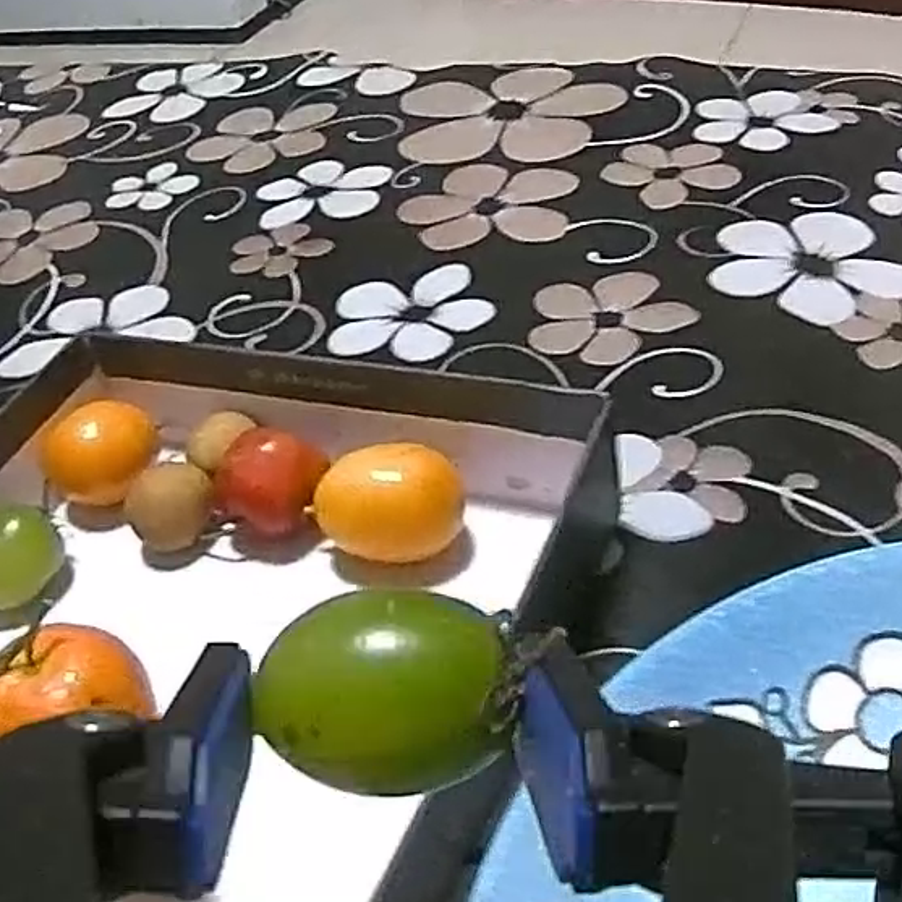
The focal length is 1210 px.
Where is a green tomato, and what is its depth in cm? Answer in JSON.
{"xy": [378, 684], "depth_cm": 12.9}
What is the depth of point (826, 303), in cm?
37.9
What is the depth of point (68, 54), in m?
2.065
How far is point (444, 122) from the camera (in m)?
0.541
